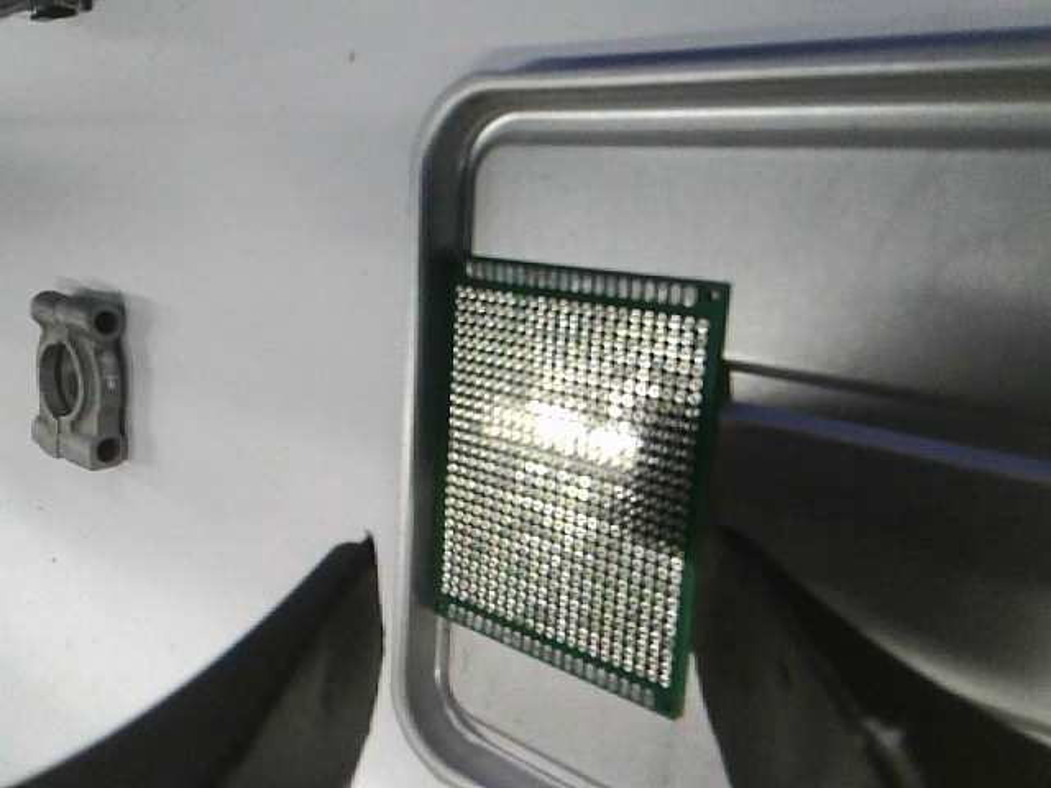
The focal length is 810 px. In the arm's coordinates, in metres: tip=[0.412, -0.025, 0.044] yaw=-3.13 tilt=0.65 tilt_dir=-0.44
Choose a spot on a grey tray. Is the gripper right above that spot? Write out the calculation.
Grey tray: at (862, 187)
Going straight down, the gripper lands at: (652, 535)
Offset right in the image ≈ 0.035 m
Offset up in the image ≈ 0.058 m
Image right, in the arm's axes = (cos(yaw), sin(yaw)) = (cos(-3.13), sin(-3.13)) = (-1.000, -0.012)
Image up, in the arm's axes = (-sin(yaw), cos(yaw)) = (0.012, -1.000)
Move = offset right · image right + offset up · image up = 0.035 · (-1.000, -0.012) + 0.058 · (0.012, -1.000) = (-0.034, -0.058) m
Target = tip + move = (0.412, -0.025) + (-0.034, -0.058) = (0.378, -0.083) m
Length of the move = √((-0.034)² + (-0.058)²) = 0.067 m
Lined up (within 0.02 m)? 0.067 ≥ 0.02, so no
